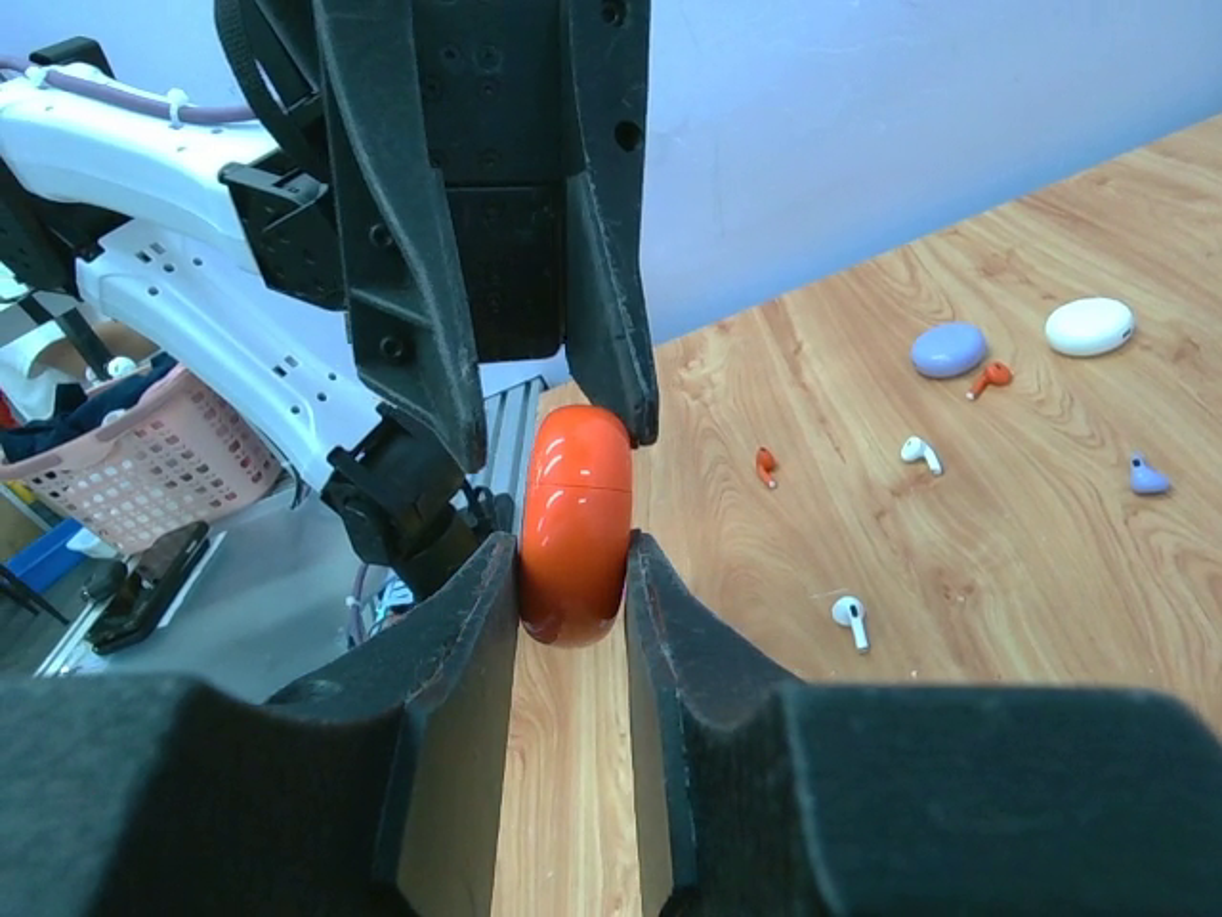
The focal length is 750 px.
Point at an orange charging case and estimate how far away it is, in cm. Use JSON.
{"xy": [579, 478], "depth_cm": 13.2}
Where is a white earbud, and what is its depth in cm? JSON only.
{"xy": [913, 449], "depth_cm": 47.4}
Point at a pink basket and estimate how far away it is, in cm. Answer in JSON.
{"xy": [180, 459], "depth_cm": 82.8}
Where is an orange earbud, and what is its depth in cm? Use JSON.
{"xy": [995, 373], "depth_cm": 49.7}
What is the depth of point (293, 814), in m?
0.042
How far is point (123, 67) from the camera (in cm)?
62.6
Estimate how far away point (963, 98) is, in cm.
66.3
